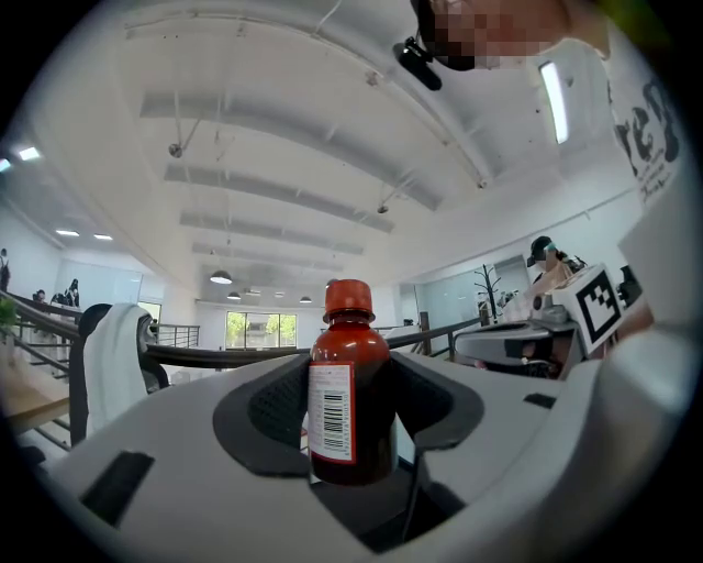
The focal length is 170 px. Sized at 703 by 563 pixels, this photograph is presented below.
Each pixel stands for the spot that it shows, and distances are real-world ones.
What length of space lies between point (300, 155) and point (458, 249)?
12.629 feet

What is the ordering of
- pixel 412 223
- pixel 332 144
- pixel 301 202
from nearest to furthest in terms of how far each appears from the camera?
1. pixel 332 144
2. pixel 301 202
3. pixel 412 223

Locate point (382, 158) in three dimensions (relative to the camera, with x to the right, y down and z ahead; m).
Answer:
(0.571, -2.113, 2.554)

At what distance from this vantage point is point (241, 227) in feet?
13.13

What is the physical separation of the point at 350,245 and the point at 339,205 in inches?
82.85

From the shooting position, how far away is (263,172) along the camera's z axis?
8.842 ft

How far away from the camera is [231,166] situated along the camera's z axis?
2.38m

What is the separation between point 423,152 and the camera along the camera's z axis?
7.697ft

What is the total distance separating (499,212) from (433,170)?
166.2 cm

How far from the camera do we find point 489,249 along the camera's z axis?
2860 mm

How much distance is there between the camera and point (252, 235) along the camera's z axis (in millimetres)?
4201

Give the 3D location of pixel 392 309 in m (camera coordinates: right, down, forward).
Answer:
(1.289, 0.989, 4.949)

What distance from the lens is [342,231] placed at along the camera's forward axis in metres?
5.01

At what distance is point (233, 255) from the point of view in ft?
15.76

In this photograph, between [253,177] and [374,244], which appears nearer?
[253,177]

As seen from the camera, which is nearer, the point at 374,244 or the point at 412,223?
the point at 412,223

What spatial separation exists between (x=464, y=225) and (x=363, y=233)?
2.92 meters

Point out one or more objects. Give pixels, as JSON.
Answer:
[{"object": "bottle", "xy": [348, 385]}]
